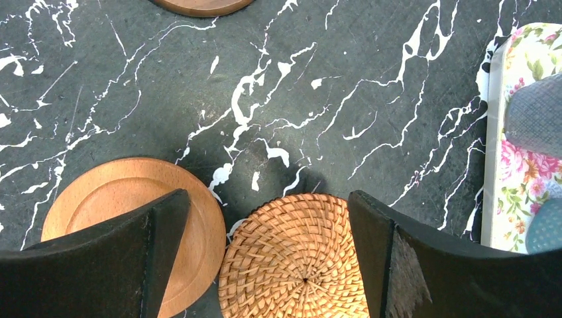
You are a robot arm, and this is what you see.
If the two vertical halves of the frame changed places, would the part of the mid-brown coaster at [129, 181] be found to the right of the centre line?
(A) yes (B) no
A
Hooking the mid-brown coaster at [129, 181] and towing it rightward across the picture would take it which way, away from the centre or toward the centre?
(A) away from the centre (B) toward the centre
B
